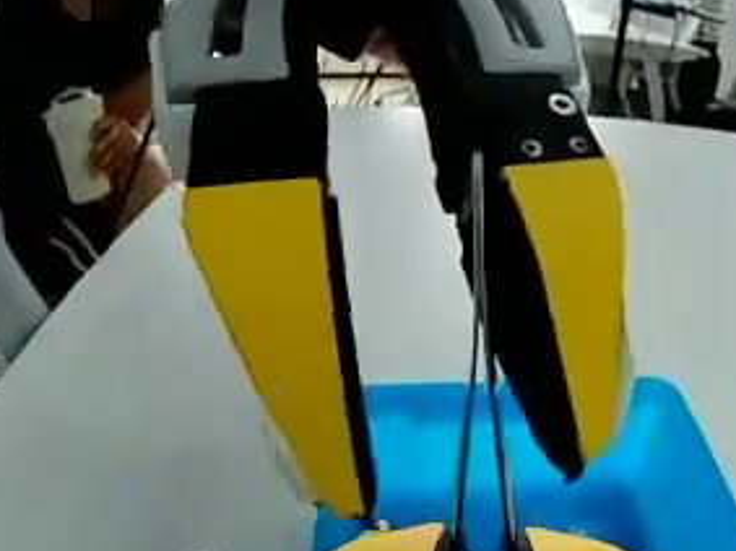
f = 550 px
Prompt: distance camera the spot at (209, 484)
I need it in metres. Number only.
Response: 0.210

Prompt: What is the distance between the camera and the spot at (196, 284) in metres? Number only.
Response: 0.345

Prompt: Any idea how far the spot at (674, 378) is from the spot at (196, 284) in metres? Number only.
Response: 0.288

Prompt: Quick check: how far is the spot at (726, 541) from the spot at (365, 219) in metres? Number only.
Response: 0.334

Prompt: Tell me the distance from the viewpoint to the spot at (659, 536). I need it in metres. Number only.
Response: 0.158

Prompt: Depth of the spot at (674, 378) from the viewer in metres? Number only.
Response: 0.244

Prompt: Let me know the depth of the spot at (365, 219). I need it in metres. Number only.
Response: 0.414

Prompt: Tell me the distance from the camera to the spot at (14, 320). I need it in metres. Number only.
Response: 0.305

